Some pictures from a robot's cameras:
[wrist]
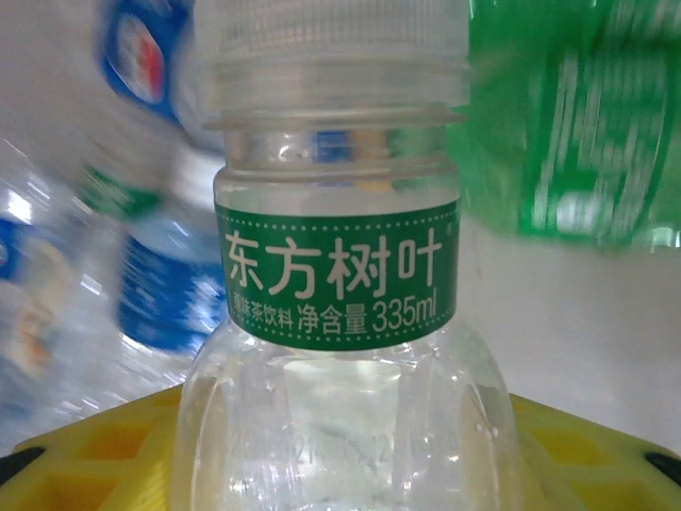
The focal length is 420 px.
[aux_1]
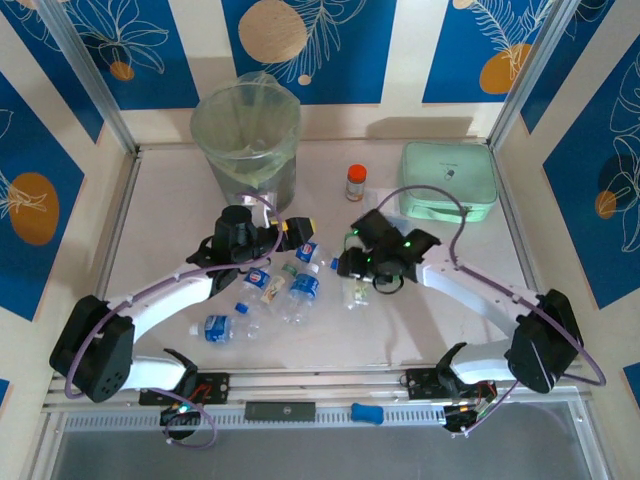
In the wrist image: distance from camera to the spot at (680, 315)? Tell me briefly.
The spot at (680, 315) sits about 6.4 in away.
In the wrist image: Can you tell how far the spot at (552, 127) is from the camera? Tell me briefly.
Estimated at 4.6 in.
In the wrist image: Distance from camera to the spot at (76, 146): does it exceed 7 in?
Yes.
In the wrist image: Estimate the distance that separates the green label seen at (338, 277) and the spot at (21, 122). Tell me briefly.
It comes to 9.5 in.
